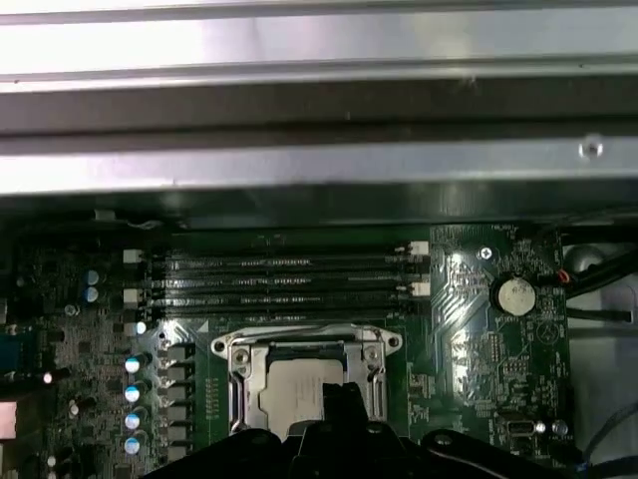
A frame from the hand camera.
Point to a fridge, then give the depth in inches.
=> fridge not found
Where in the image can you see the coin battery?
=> (515, 293)
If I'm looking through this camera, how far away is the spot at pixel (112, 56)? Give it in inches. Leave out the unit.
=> 9.7
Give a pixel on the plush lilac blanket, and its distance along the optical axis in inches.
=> not visible
